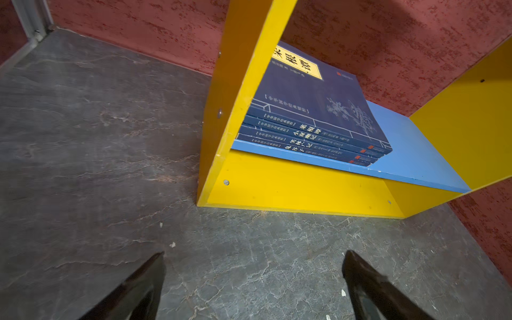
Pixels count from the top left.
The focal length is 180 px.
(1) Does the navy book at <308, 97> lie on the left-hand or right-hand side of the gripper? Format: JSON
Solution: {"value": "right"}
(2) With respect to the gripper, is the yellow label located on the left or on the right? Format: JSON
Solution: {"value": "right"}
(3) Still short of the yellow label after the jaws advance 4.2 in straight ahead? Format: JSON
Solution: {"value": true}
